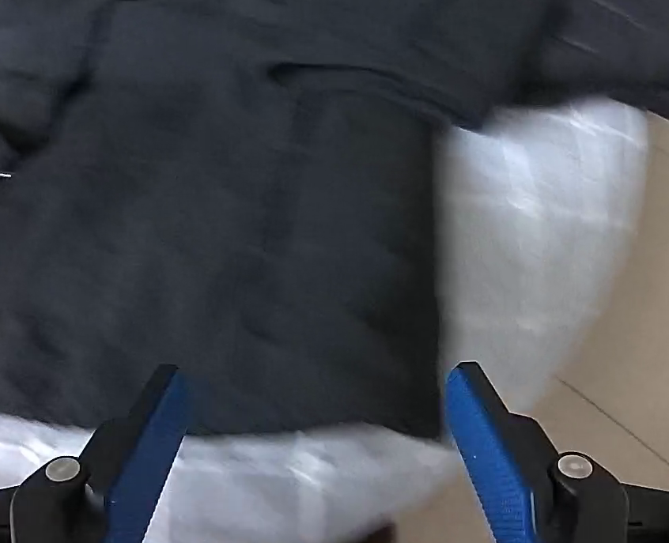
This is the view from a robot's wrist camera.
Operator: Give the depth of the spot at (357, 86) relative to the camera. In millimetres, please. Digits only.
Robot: 320
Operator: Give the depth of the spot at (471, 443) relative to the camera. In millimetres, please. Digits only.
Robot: 96
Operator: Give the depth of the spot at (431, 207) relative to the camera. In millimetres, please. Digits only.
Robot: 267
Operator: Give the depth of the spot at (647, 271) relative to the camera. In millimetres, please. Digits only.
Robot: 813
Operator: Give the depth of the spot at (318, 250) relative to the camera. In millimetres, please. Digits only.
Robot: 248
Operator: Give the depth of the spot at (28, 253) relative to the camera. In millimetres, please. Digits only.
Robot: 270
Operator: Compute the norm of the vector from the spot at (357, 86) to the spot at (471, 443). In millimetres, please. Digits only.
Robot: 277
